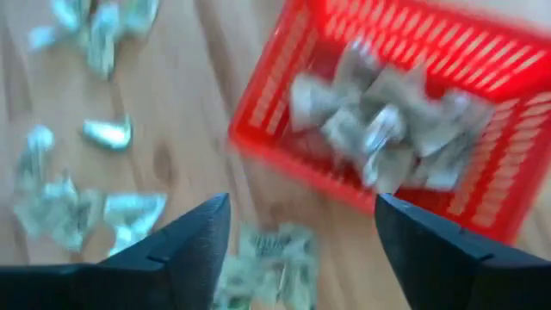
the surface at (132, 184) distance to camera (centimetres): 23.6
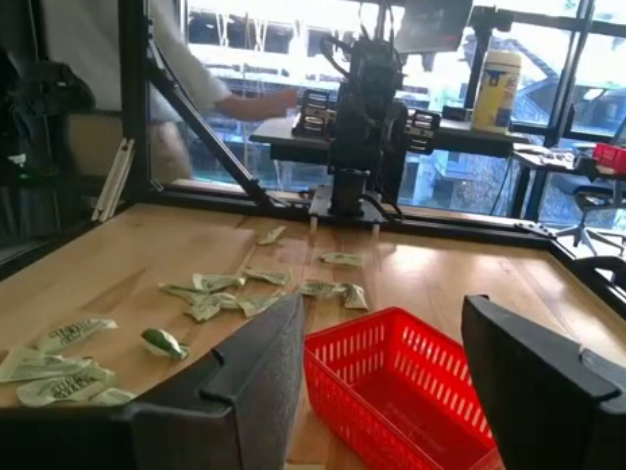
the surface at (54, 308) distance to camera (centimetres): 44.4
